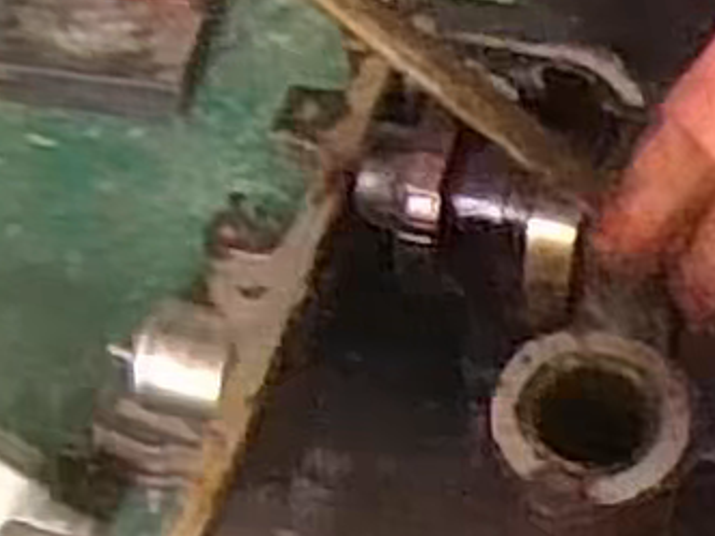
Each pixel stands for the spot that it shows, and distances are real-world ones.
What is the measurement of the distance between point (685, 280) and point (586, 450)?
0.147ft

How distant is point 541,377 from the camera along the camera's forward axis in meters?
0.35

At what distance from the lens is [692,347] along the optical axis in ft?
1.14

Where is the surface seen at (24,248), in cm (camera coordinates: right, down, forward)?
(-23.3, -1.4, 113.1)

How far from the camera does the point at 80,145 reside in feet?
3.77

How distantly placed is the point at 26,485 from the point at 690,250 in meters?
0.66

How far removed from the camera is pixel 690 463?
33.5cm

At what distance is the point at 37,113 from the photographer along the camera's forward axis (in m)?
1.19

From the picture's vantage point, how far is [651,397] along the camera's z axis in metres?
0.34

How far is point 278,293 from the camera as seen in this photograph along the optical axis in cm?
36.5

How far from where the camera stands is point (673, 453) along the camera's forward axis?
33.7 cm

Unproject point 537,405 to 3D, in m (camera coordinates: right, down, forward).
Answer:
(0.038, 0.029, 0.344)

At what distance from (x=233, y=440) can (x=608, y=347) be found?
83 millimetres

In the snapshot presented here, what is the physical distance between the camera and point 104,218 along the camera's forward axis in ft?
3.71

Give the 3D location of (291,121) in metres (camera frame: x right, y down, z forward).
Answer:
(-0.016, -0.035, 0.388)
